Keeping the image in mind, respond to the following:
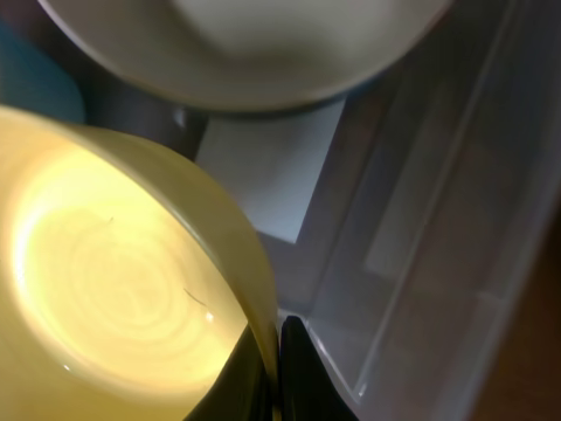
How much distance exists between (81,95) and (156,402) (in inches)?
6.73

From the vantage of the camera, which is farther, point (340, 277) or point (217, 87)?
point (340, 277)

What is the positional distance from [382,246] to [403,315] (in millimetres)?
45

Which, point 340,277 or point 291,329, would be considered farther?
point 340,277

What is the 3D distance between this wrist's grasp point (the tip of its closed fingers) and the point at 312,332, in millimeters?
142

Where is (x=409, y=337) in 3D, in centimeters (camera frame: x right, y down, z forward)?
(7.9, 7.7, 23.3)

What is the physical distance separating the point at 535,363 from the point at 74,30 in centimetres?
29.6

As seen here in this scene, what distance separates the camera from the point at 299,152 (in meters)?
0.22

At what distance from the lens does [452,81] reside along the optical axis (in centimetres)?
22.2

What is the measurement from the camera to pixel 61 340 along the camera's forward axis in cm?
13.2

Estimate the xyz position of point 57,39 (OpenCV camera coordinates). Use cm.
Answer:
(-12.7, -9.7, 21.0)

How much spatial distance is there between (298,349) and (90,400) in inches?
3.71

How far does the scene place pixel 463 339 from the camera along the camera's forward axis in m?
0.23

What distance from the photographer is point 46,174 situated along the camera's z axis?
0.390 feet

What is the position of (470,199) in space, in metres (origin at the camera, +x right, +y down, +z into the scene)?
(0.113, -0.007, 0.228)

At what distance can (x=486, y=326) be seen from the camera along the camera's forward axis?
0.769ft

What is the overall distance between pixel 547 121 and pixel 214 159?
0.20m

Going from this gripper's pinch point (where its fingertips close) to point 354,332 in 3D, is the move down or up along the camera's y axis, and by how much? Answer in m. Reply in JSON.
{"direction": "down", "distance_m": 0.040}

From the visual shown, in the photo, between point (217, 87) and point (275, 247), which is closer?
point (217, 87)

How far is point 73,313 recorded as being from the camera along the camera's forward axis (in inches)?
5.14

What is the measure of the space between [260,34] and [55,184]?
119mm

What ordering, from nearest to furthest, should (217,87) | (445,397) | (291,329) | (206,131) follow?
(291,329) → (217,87) → (206,131) → (445,397)

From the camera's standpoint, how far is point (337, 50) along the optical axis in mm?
180

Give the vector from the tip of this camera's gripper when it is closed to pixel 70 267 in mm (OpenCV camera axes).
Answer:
(-70, -15, 33)

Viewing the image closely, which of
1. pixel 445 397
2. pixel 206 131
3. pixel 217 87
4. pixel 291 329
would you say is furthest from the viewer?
pixel 445 397

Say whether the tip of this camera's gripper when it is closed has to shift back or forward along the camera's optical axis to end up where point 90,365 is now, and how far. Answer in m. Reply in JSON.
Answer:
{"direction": "forward", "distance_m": 0.038}

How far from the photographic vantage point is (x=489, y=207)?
22.9 centimetres
